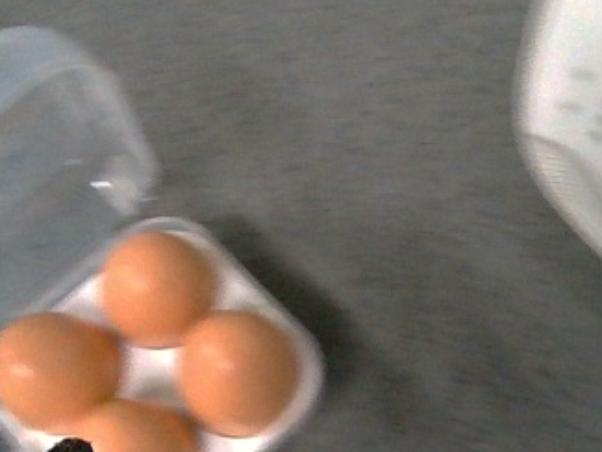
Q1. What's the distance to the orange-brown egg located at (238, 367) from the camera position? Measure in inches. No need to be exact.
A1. Roughly 9 in.

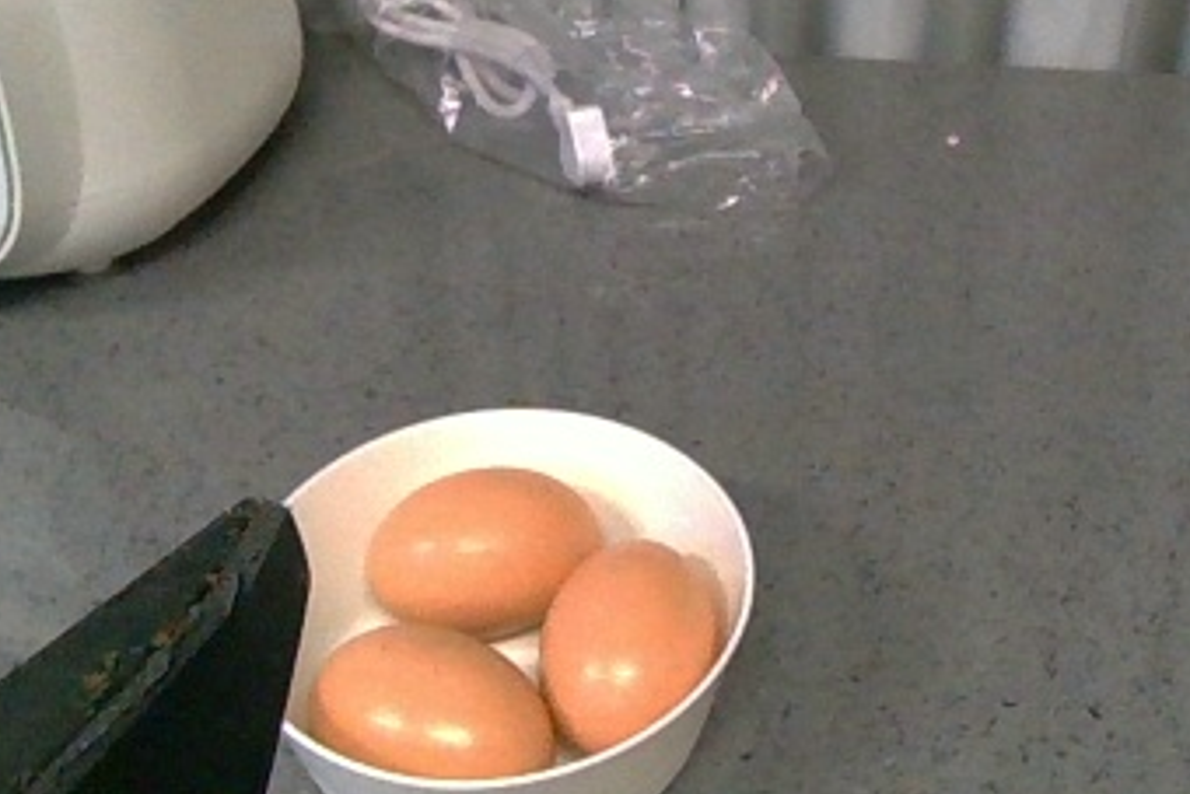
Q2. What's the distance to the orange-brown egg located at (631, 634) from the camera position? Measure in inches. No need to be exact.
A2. Roughly 12 in.

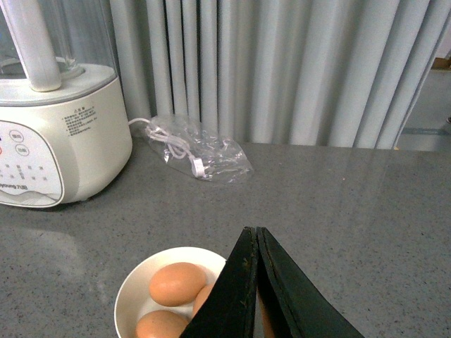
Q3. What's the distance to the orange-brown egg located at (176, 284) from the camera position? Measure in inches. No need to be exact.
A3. Roughly 11 in.

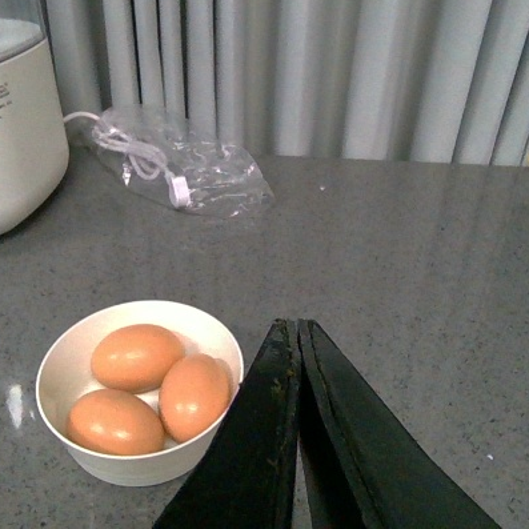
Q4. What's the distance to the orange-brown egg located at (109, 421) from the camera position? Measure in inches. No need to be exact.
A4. Roughly 11 in.

